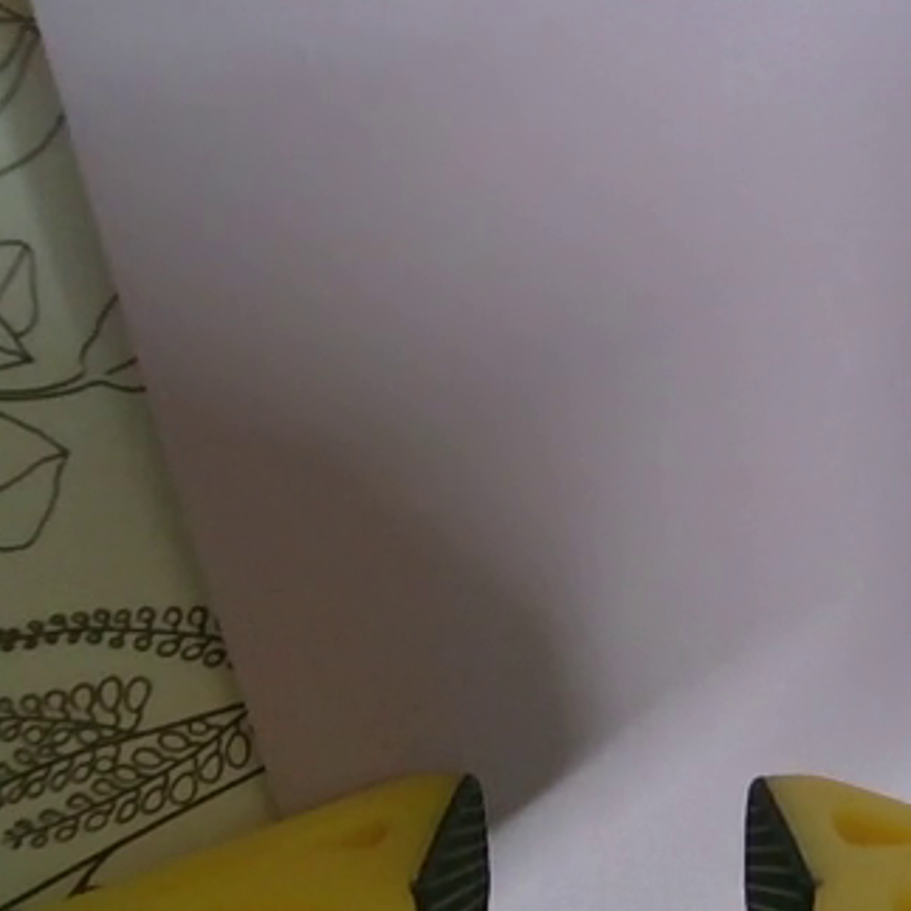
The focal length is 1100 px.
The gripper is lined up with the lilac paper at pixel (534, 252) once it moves 7 mm to the left and 44 mm up.
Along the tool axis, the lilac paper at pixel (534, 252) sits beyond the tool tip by 20 mm.
